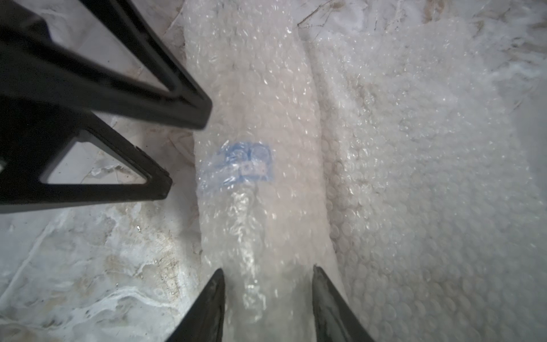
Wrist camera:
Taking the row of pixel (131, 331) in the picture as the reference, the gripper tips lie above it.
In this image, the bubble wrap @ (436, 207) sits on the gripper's right.
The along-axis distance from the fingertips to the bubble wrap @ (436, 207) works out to 0.065 m.
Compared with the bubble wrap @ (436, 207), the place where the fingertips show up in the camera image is lower.
